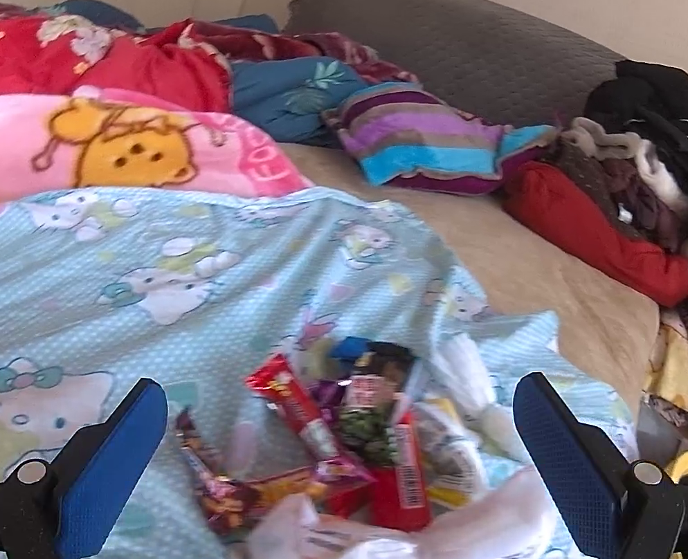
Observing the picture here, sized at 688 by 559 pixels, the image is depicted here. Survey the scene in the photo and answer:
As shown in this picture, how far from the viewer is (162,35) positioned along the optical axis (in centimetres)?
75.9

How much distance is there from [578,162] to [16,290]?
40.04 inches

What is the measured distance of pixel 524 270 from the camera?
660mm

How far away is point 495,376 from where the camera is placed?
38.0 cm

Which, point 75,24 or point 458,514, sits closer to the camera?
point 458,514

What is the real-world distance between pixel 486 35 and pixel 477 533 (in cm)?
174.5

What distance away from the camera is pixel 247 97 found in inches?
29.21

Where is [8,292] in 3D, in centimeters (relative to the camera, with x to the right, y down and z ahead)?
(-26.2, 1.3, 25.8)

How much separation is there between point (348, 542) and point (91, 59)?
72.5cm

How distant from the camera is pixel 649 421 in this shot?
29.59 inches

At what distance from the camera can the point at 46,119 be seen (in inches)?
14.08

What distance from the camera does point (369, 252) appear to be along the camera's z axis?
49.8cm

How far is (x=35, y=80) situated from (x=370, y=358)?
56.5 centimetres

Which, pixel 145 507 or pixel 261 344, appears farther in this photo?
pixel 261 344

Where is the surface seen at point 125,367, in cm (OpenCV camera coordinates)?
(-14.4, 5.9, 25.2)

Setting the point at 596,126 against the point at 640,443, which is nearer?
the point at 640,443

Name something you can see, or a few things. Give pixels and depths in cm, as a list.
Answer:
- long red wrapper (304, 422): 24.6 cm

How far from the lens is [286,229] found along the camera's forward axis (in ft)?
1.546
